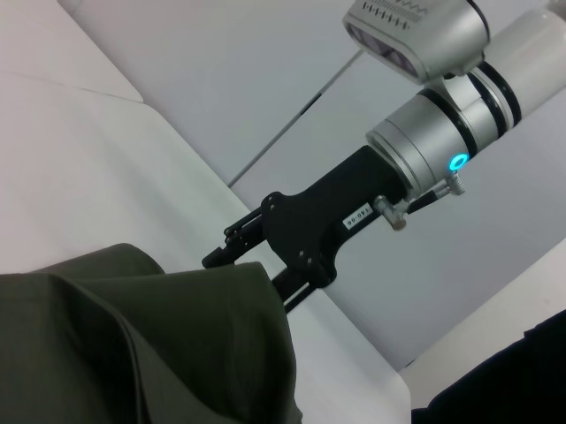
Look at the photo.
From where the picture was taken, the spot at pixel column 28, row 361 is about 11.1 inches away.
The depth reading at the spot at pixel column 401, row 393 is 28.7 inches.
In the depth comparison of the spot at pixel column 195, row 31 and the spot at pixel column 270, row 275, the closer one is the spot at pixel column 270, row 275.
